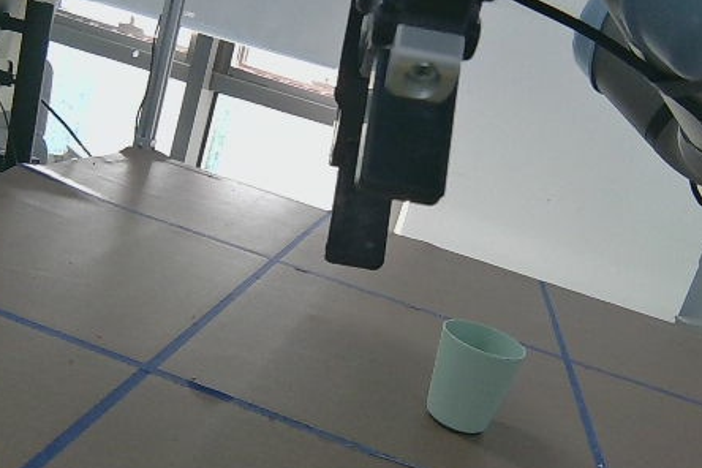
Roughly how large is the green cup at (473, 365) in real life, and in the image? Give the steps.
Actual span ≈ 10.0 cm
Opposite edges: (448, 425), (489, 328)
Span in the image = √((489 − 448)² + (425 − 328)²) = 105 px
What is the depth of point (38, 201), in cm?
95.5
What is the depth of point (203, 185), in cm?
127.5
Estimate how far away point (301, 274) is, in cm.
96.7
